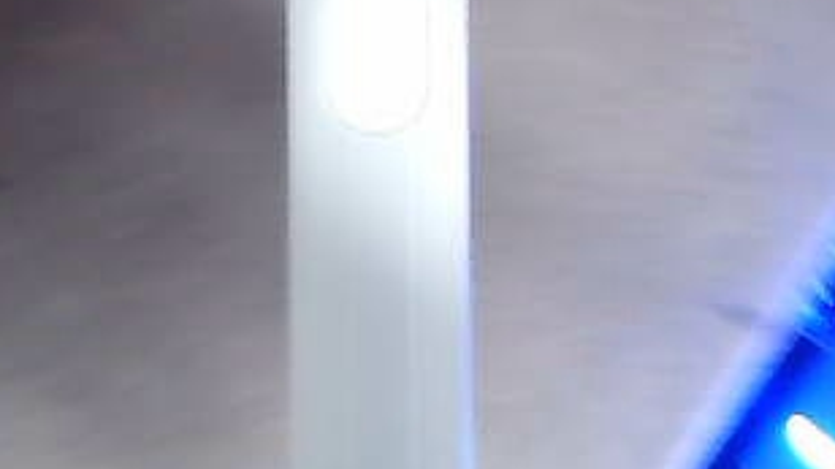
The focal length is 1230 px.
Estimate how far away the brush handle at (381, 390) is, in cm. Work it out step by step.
Physical span ≈ 1.7 cm
Opposite edges: (291, 390), (473, 390)
Apparent span = 473 - 291 = 182 px
Depth = focal length × physical span / apparent span = 1230 × 1.7 / 182 = 11.5 cm
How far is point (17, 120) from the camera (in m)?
0.253
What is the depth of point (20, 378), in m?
0.260
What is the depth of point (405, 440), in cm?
11.4
